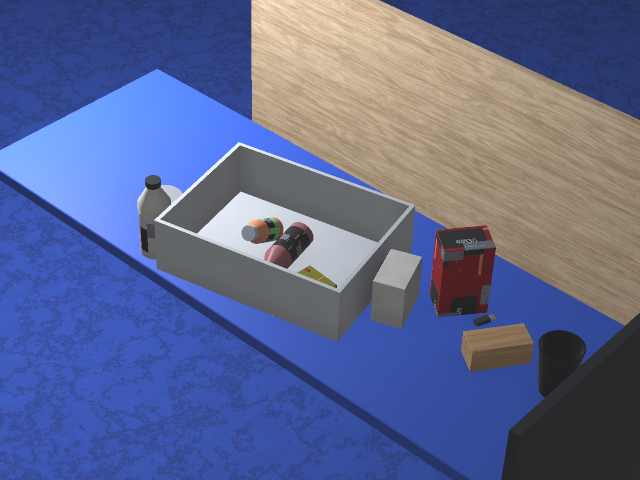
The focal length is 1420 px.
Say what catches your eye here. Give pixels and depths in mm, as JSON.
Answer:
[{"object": "box", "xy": [462, 271], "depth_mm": 2594}]

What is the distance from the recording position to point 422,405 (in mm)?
2477

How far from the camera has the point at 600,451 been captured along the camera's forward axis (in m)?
2.539

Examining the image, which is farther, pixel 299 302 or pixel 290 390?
pixel 290 390

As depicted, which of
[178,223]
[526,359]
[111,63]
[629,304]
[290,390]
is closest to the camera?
[526,359]

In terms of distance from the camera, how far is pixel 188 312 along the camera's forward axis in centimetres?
361.9

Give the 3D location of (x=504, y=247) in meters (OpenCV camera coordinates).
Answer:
(0.425, 0.017, 3.264)

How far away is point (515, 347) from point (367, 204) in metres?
0.442

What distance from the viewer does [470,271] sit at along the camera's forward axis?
8.520ft

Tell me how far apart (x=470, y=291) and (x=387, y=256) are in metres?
0.167

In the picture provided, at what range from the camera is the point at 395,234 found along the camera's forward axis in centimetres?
268.2

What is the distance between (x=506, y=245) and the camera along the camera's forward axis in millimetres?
3257

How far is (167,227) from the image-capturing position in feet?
8.730

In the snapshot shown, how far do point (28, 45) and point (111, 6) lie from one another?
35.6 centimetres

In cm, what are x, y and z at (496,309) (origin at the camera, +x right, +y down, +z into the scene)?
(33.3, 13.1, 267.9)

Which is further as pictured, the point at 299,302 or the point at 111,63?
the point at 111,63

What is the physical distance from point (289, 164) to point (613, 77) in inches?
79.70

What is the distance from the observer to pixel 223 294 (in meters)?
2.686
